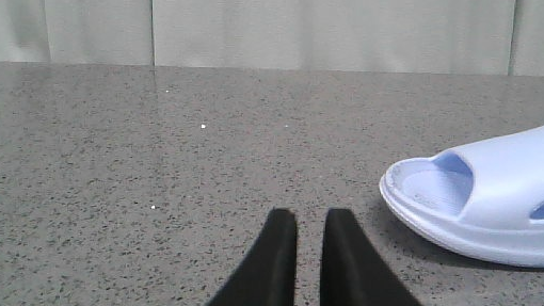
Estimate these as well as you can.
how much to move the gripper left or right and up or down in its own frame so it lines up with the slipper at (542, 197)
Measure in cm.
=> 12.3 centimetres to the right, then 7.5 centimetres down
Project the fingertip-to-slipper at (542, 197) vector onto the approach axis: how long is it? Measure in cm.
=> 14.3 centimetres
